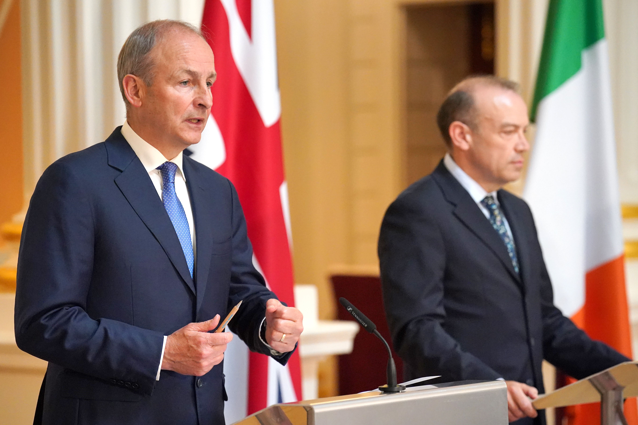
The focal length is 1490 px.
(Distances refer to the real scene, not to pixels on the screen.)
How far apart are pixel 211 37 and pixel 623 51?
3.57 meters

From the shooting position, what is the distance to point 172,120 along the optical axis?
11.2 ft

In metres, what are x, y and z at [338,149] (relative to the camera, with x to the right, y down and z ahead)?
(0.17, -0.58, 13.73)

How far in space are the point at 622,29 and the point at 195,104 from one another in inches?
193

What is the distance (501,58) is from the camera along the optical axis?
26.4 ft

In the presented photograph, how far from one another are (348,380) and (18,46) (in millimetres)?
5307

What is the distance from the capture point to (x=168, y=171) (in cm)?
353

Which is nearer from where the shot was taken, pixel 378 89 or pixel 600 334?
pixel 600 334

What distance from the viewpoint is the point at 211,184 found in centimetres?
375

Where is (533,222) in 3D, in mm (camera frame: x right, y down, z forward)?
(739, 33, 5125)

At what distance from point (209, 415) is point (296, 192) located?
10706mm

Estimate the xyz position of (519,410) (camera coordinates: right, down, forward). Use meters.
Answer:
(0.52, 0.51, 3.84)

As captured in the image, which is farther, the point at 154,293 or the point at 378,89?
the point at 378,89

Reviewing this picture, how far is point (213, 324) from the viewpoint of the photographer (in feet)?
9.87

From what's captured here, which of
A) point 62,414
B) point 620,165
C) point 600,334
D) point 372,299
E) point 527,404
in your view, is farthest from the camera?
point 372,299

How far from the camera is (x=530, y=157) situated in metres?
6.67

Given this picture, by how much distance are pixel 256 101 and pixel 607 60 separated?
7.44 ft

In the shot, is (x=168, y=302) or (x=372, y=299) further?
(x=372, y=299)

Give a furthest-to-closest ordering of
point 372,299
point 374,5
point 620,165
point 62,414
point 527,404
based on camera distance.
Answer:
point 374,5, point 372,299, point 620,165, point 527,404, point 62,414

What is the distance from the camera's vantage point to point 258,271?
13.5ft

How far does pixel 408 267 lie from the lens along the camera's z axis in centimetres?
443

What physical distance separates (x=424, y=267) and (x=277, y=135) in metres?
1.06

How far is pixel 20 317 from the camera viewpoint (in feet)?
10.0
